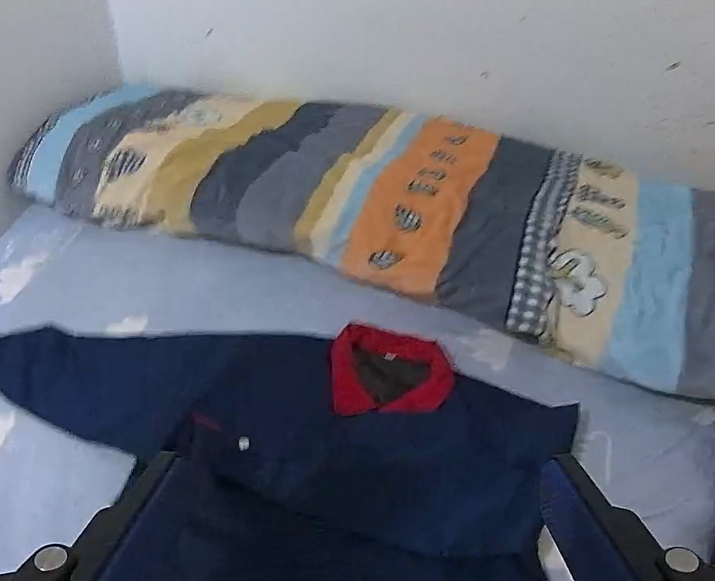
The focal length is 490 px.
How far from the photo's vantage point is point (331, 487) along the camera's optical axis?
0.573 m

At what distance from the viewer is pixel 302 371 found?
0.701 m

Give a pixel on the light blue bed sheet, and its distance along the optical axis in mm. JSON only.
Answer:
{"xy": [58, 435], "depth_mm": 617}

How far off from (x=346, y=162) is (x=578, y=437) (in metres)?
0.621

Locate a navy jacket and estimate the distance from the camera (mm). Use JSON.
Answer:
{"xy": [342, 529], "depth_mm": 533}

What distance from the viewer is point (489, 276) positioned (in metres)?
0.701

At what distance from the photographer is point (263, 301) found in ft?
2.673

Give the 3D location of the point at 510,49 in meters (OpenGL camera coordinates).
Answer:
(0.347, 0.560, -0.980)

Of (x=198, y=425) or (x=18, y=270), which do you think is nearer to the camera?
(x=198, y=425)

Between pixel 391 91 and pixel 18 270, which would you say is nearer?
pixel 18 270

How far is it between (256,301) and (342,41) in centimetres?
70.7

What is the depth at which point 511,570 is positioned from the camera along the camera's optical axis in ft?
1.565

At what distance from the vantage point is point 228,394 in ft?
2.183

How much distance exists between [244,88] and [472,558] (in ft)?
4.121

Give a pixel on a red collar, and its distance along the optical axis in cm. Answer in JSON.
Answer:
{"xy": [391, 375], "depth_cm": 69.6}

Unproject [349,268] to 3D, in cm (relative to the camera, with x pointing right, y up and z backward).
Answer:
(-1.4, 3.8, -81.1)

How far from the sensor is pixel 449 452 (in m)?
0.602

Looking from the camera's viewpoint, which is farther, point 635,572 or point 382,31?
point 382,31

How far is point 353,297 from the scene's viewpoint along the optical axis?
0.821 meters

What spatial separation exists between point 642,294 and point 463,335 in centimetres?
29.7

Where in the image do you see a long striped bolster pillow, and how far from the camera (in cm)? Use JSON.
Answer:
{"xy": [415, 221], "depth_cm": 78.9}
